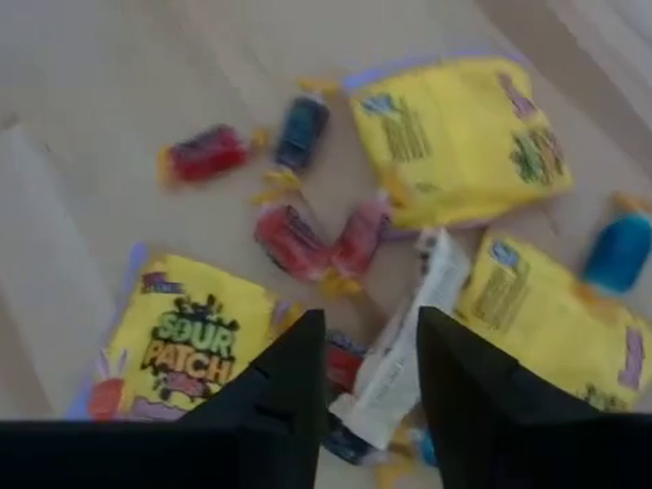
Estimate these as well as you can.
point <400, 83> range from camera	7.3 inches.
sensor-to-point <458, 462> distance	3.1 inches.
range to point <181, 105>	7.8 inches.
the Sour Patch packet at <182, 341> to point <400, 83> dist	5.4 inches.
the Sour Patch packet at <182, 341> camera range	6.7 inches.
